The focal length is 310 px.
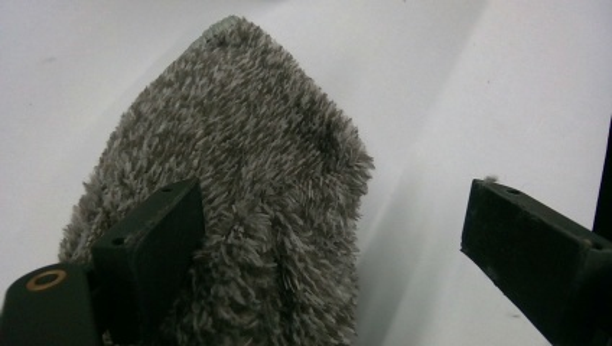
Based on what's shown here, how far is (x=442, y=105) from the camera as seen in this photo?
157mm

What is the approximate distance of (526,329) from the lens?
0.404ft

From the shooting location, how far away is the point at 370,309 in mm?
122

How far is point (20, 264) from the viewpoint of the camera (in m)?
0.116

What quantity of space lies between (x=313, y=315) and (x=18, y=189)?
5.07 inches

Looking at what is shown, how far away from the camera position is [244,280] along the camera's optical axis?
72 mm

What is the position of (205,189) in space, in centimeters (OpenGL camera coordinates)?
(-3.1, -0.5, -9.8)

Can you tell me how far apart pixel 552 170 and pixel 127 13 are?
22.6 centimetres

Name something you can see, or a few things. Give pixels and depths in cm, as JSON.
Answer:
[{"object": "cloth", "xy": [238, 180], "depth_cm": 11.8}]

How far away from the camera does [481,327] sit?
123mm

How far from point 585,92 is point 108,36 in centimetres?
25.0

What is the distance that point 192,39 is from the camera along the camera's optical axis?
0.158 metres

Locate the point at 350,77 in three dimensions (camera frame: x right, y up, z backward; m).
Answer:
(0.022, 0.049, -0.158)

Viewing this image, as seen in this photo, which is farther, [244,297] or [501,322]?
[501,322]

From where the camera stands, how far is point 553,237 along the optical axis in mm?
66

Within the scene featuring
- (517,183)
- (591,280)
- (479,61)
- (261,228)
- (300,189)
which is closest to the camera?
(591,280)

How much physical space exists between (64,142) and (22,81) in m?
0.039

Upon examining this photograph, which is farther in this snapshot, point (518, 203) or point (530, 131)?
point (530, 131)
